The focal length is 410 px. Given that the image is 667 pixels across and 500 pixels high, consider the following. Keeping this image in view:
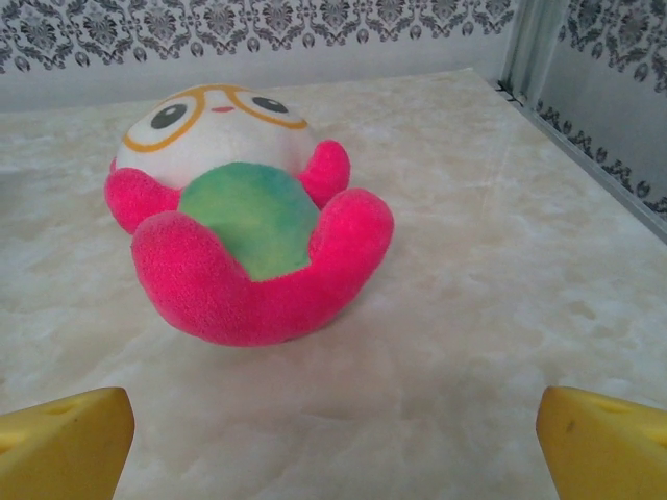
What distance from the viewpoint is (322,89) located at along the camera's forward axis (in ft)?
1.470

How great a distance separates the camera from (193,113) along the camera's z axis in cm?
23.0

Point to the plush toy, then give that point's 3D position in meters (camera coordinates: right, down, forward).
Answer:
(246, 225), at (-0.039, -0.013, 0.184)

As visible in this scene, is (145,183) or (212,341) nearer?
(212,341)

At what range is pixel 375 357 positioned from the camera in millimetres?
201

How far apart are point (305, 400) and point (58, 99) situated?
454 millimetres

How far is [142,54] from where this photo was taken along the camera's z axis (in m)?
0.430

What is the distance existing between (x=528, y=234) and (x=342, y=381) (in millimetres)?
158

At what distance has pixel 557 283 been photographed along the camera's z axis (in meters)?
0.232

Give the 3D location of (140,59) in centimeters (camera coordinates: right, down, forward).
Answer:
(-20.6, -20.8, 43.3)

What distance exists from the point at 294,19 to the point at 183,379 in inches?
15.26

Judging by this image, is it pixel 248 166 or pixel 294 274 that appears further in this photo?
pixel 248 166

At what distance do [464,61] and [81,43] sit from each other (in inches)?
16.45

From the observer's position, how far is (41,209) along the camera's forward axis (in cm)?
30.2

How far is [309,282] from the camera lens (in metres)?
0.180

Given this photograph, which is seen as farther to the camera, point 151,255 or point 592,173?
point 592,173

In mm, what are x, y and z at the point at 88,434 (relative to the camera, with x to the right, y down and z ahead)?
(-47, 35, 78)

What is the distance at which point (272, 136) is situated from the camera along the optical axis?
0.229m
